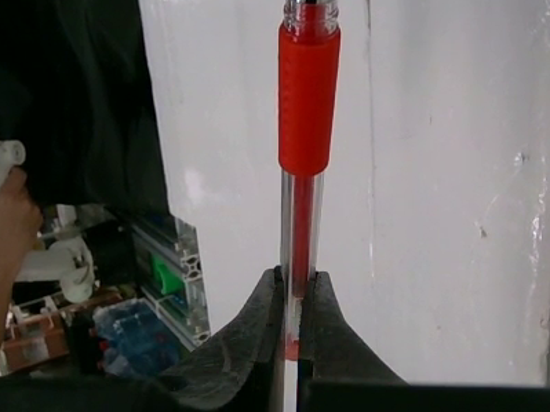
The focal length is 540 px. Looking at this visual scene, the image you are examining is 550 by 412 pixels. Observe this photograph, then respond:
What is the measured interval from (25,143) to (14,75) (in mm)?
112

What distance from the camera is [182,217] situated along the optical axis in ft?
2.47

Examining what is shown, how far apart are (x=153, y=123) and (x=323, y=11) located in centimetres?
78.7

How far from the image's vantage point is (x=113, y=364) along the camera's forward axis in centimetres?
399.0

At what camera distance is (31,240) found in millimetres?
882

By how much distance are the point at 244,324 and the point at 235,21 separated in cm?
45.3

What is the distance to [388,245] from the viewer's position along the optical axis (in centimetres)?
39.3

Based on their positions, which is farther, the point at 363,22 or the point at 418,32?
the point at 363,22

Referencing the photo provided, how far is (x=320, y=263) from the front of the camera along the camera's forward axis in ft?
1.57

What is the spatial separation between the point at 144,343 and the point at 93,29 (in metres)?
3.33

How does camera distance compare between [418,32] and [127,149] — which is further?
[127,149]

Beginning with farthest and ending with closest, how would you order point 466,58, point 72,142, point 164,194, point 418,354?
point 72,142 → point 164,194 → point 418,354 → point 466,58

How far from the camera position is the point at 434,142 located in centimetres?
33.0

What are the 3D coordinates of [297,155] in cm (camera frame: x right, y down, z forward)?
(0.4, -1.0, 10.7)

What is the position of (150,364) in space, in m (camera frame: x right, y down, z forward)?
(-0.853, 1.098, 3.805)

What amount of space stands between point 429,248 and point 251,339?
0.28m

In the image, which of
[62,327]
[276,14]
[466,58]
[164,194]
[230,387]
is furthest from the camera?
[62,327]

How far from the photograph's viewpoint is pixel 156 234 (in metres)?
0.85

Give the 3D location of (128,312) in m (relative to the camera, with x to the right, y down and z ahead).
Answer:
(-1.067, 0.781, 4.061)

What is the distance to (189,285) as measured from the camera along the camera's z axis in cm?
77.8

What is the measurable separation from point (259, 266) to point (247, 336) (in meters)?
0.49

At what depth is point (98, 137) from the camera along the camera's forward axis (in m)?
0.89

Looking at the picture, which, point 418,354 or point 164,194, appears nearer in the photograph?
point 418,354
